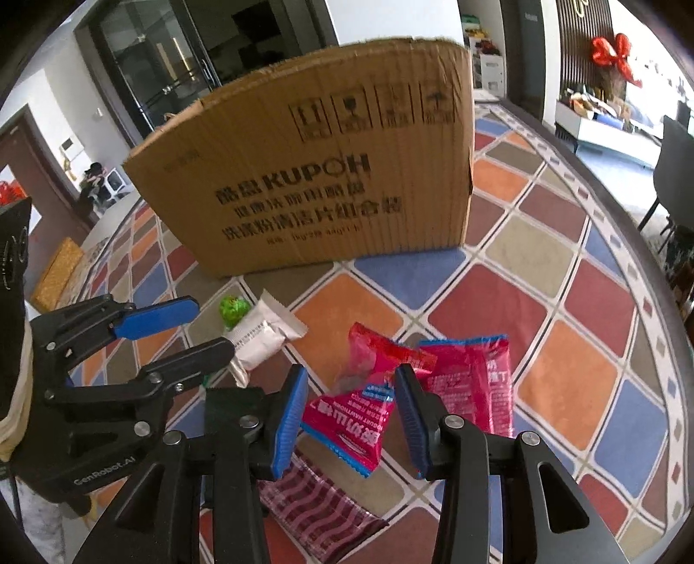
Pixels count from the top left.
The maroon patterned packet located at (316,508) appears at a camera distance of 11.1 centimeters.
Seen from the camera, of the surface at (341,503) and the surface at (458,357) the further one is the surface at (458,357).
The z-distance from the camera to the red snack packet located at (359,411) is 12.3 centimeters.
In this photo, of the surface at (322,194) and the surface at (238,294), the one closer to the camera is the surface at (322,194).
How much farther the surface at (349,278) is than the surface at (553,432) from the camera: 9.6 centimeters.
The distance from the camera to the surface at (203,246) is 19.8 centimeters.
